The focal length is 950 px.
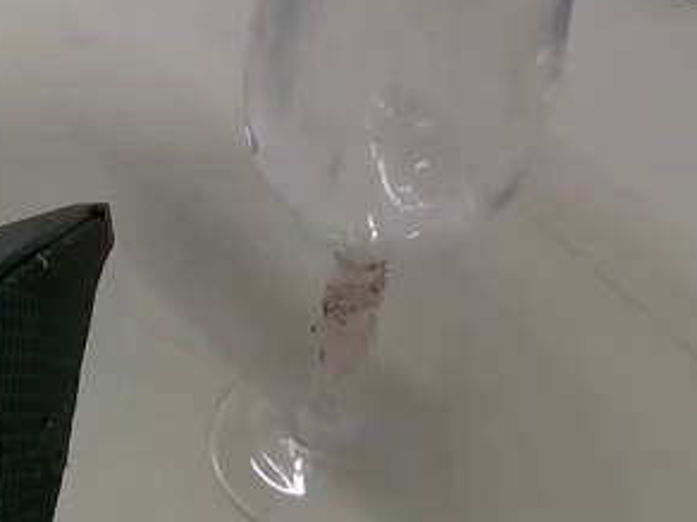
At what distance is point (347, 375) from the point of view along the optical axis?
26.0cm

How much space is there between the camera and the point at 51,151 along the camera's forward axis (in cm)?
37.0

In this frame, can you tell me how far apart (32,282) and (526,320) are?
0.887ft

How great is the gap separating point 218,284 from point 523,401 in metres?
0.11

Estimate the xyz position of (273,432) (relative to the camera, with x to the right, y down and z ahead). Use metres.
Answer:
(-0.022, 0.050, 0.283)

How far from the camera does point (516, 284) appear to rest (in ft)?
1.14

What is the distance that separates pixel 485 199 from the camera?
20.2cm

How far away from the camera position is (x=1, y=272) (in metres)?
0.08

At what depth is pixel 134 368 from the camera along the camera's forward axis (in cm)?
29.4

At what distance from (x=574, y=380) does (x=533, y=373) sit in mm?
14

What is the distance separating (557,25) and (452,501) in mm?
146

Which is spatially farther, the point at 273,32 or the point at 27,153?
the point at 27,153

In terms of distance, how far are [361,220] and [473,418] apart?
0.12 metres

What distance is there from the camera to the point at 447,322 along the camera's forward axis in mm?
328

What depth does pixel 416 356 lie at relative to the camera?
31.4 centimetres

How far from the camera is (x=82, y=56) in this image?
1.405 ft

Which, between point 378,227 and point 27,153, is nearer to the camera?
point 378,227

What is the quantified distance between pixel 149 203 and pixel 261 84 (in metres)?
0.17

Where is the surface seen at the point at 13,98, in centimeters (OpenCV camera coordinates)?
(-14.4, -7.0, 39.4)

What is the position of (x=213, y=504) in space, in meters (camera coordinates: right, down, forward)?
(-0.036, 0.065, 0.262)
